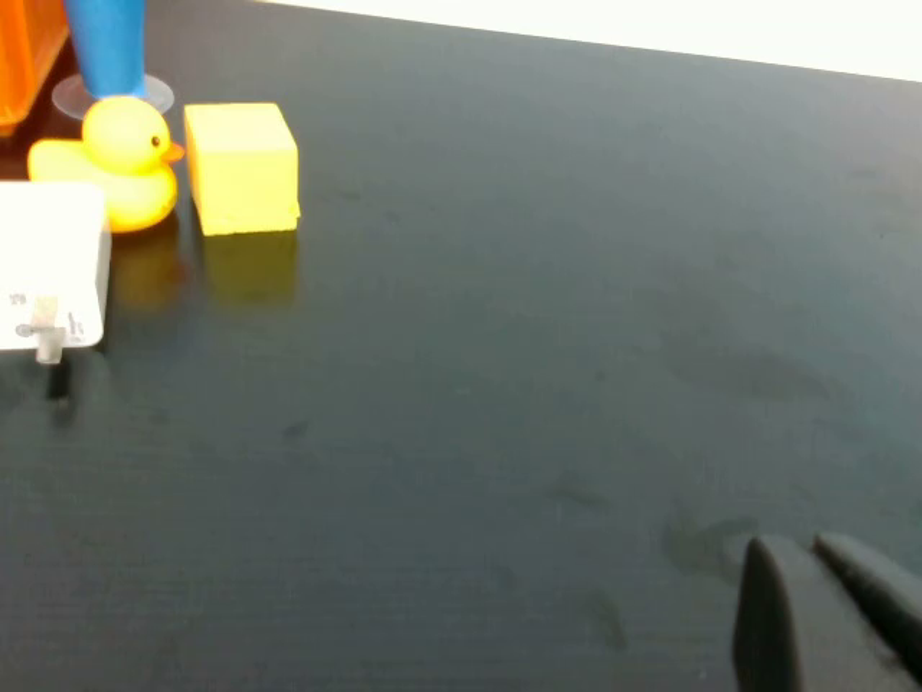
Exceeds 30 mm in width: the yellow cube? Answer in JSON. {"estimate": true}
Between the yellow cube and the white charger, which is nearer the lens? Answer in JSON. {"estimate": "white charger"}
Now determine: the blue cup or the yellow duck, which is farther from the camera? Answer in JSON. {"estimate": "blue cup"}
